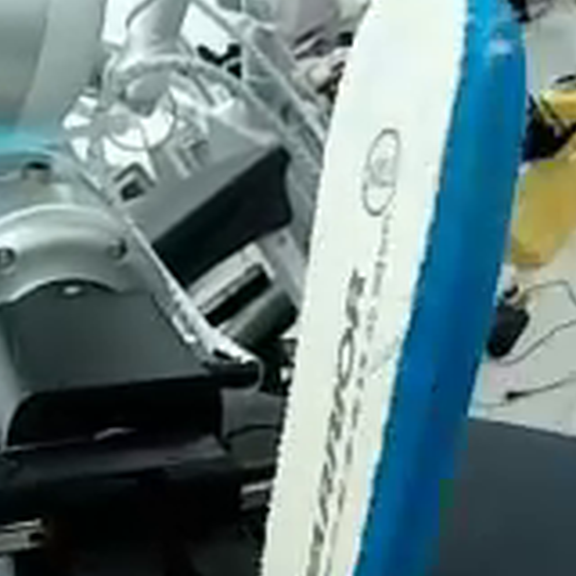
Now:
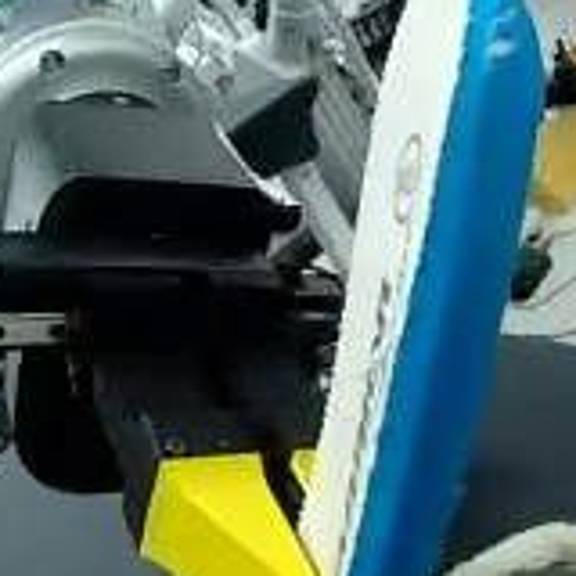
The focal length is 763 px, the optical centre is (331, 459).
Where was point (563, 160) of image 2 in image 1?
[538, 214]
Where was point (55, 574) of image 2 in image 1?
out of view
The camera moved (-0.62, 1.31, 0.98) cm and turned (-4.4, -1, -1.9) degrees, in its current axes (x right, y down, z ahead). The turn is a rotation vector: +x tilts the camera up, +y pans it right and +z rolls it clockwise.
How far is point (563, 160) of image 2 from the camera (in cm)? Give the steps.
Same point in image 1: (538, 214)
Lens distortion: too large to triangulate
Depth: about 198.6 cm
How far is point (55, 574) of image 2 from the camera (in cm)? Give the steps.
Same point in image 1: out of view, so can't triangulate
Depth: about 37.3 cm
